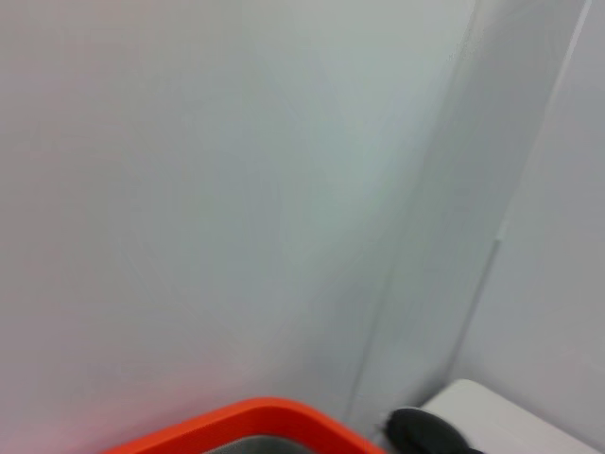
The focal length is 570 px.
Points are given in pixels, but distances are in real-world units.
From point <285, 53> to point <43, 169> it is 13.2cm.
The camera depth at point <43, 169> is 21.1cm.
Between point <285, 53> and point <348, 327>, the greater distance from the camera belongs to point <348, 327>.
